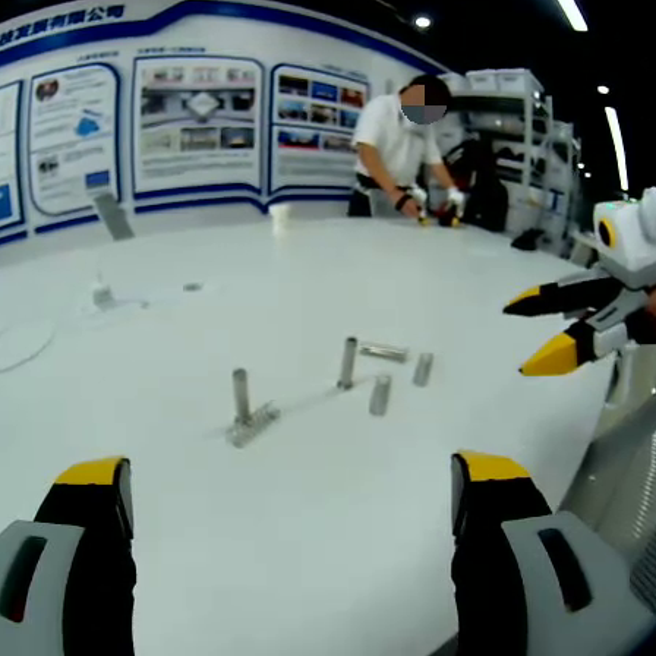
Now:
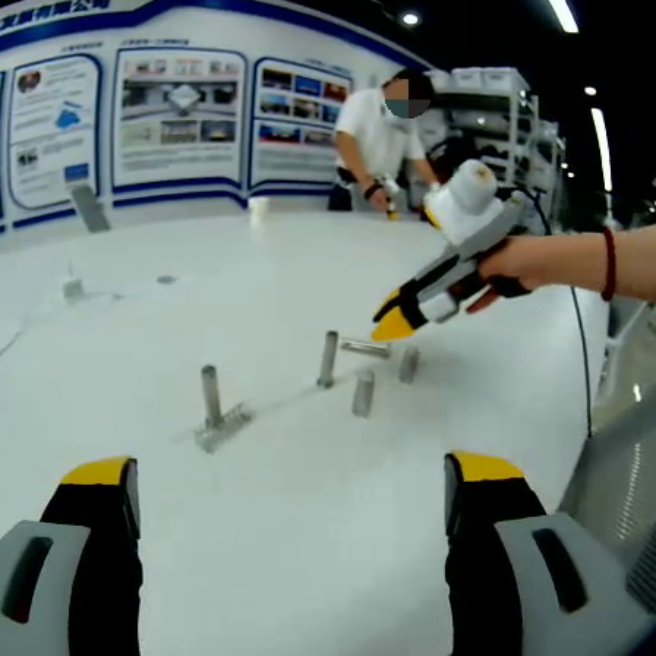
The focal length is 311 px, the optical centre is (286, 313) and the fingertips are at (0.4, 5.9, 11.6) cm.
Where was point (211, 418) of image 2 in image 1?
[241, 416]
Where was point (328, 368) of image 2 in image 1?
[348, 371]
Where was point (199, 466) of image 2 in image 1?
[228, 462]
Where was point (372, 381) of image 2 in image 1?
[389, 383]
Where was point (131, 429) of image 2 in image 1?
[162, 428]
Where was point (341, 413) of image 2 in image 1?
[360, 413]
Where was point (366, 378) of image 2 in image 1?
[383, 380]
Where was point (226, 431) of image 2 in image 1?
[254, 428]
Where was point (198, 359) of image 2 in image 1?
[227, 363]
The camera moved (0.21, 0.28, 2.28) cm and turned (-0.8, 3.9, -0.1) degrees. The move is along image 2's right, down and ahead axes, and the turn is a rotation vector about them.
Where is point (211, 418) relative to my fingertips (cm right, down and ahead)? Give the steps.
Match in image 1: (241, 416)
Lens distortion: small
Corrected for the turn = (241, 416) rotated by (0.8, -3.9, 0.1) degrees = (219, 412)
Disparity in x = 219 - 211 = 8 px, too small to triangulate
Depth: about 23.2 cm
Right of the camera: about -5.9 cm
Down from the camera: about 8.3 cm
From the fingertips = (right, down, depth) - fingertips = (-5.9, 8.3, 23.2) - (0.4, 5.9, 11.6) = (-6.3, 2.4, 11.6) cm
Between the fingers? no
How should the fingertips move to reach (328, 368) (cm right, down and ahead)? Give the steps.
Match in image 1: (348, 371)
Lens distortion: small
Corrected for the turn = (348, 371) rotated by (0.8, -3.9, 0.1) degrees = (326, 366)
Disparity in x = 326 - 328 = -2 px, too small to triangulate
Depth: about 28.7 cm
Right of the camera = (x - centre x) * depth / focal length = (328 - 286) * 28.7 / 311 = 3.9 cm
Down from the camera = (y - centre y) * depth / focal length = (368 - 313) * 28.7 / 311 = 5.1 cm
From the fingertips = (right, down, depth) - fingertips = (3.9, 5.1, 28.7) - (0.4, 5.9, 11.6) = (3.5, -0.8, 17.1) cm
Between the fingers? no
